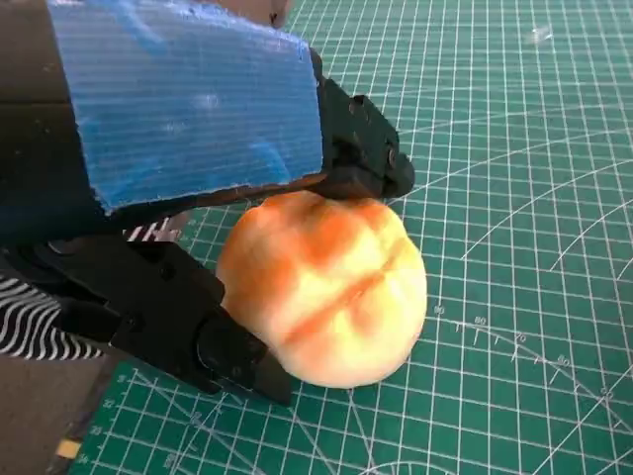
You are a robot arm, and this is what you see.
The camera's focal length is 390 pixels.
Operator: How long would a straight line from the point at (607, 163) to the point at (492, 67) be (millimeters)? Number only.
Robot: 88
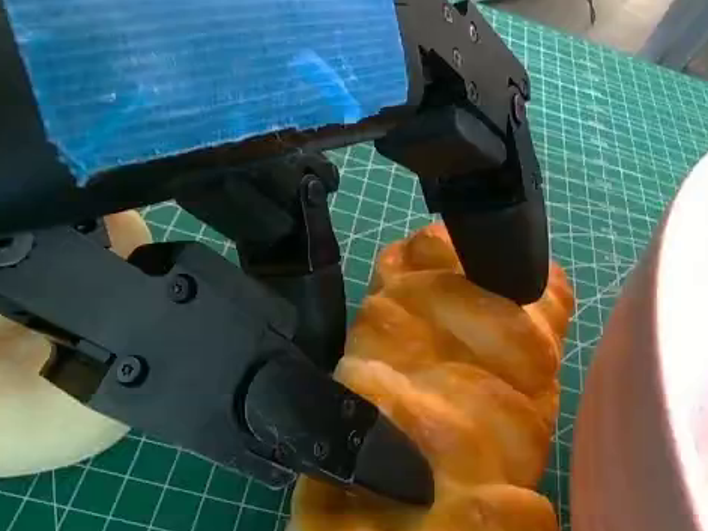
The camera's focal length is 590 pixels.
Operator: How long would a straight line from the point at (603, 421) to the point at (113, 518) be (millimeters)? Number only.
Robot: 114
